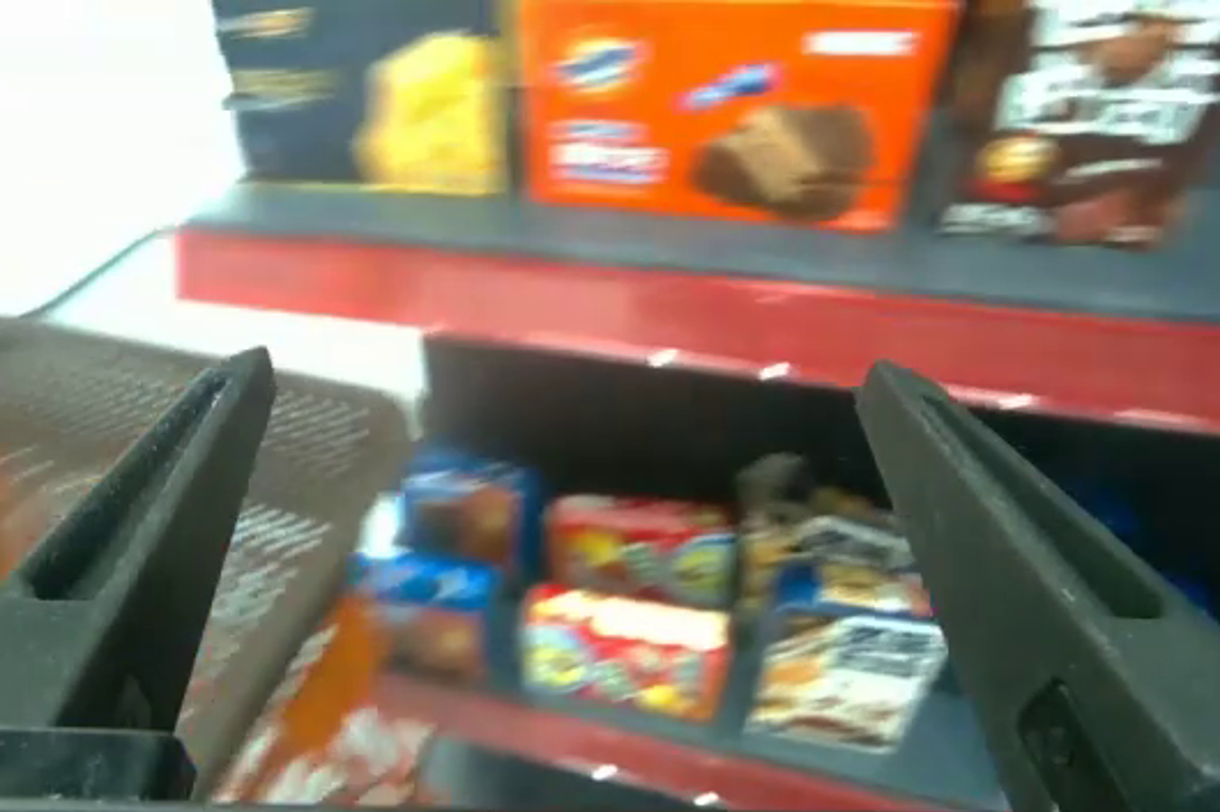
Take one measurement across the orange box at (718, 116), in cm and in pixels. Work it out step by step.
Real span ≈ 17.7 cm
Opposite edges: (528, 116), (924, 116)
Apparent span = 924 - 528 = 396 px
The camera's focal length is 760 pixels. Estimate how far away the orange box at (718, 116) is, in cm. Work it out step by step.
Depth = focal length × real span / apparent span = 760 × 17.7 / 396 = 34.0 cm
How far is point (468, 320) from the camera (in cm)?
36.5
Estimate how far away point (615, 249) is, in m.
0.347
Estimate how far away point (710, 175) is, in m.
0.361
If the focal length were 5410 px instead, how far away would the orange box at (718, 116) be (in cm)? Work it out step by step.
Depth = focal length × real span / apparent span = 5410 × 17.7 / 396 = 241.8 cm
